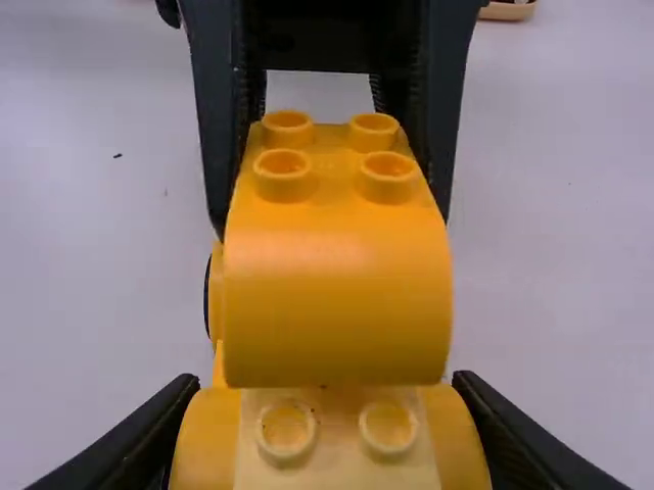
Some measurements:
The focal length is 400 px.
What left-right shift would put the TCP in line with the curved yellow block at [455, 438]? Close to 2.3 cm right.
